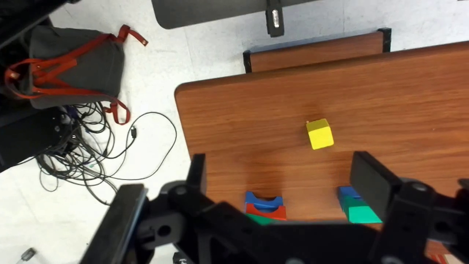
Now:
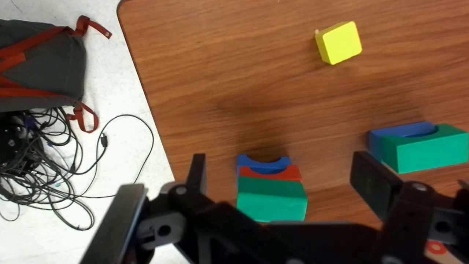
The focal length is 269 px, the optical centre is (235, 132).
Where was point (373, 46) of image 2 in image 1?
[345, 134]
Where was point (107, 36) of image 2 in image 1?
[144, 44]
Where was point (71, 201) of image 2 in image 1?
[101, 180]
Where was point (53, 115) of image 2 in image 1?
[92, 107]
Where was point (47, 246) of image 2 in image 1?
[78, 215]
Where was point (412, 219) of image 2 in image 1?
on the gripper
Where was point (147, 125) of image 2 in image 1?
[172, 123]
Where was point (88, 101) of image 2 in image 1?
[123, 97]
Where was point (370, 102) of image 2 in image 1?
[341, 169]
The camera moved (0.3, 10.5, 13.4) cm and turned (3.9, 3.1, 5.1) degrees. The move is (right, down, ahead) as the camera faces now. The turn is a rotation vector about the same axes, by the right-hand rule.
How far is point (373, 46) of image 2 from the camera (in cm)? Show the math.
Match in image 1: (345, 134)
Lens distortion: small
Without the rotation = (345, 134) rotated by (-3.9, -3.1, -5.1) degrees = (329, 143)
Disparity in y = 143 - 46 = 97 px
Pixels from centre = 143 - 132 = 11 px
Depth = (focal length * move down - pixels from centre * move ahead) / disparity = (269 * 10.5 - 11 * 13.4) / 97 = (2824.5 - 147.4) / 97 = 2677.1 / 97 = 27.6 cm
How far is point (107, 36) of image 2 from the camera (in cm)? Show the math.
Match in image 1: (144, 44)
Lens distortion: small
Without the rotation = (144, 44) rotated by (-3.9, -3.1, -5.1) degrees = (123, 71)
Disparity in y = 71 - 36 = 35 px
Pixels from centre = 71 - 132 = -61 px
Depth = (focal length * move down - pixels from centre * move ahead) / disparity = (269 * 10.5 - (-61) * 13.4) / 35 = (2824.5 - (-817.4)) / 35 = 3641.9 / 35 = 104.1 cm
